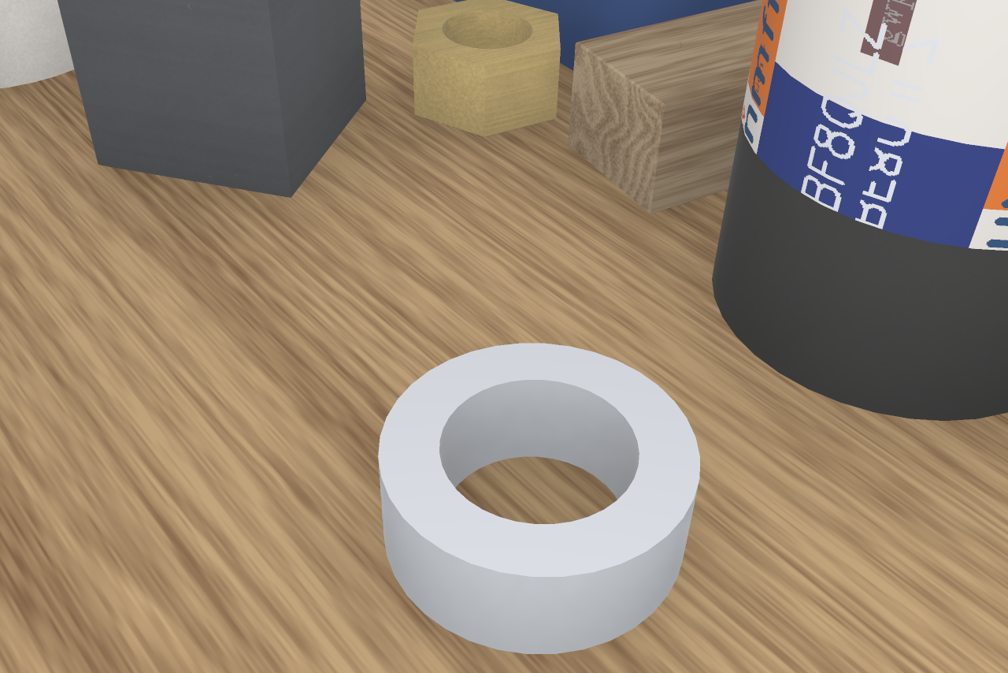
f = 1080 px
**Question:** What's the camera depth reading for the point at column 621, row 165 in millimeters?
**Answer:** 264 millimeters

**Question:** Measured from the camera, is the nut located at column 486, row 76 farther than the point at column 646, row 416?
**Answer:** yes

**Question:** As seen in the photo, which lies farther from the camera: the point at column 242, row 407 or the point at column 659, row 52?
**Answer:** the point at column 659, row 52

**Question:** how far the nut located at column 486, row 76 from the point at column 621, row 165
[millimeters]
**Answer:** 43 millimeters

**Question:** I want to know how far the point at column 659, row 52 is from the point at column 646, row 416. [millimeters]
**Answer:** 117 millimeters

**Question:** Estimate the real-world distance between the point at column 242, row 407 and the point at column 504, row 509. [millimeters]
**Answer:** 55 millimeters

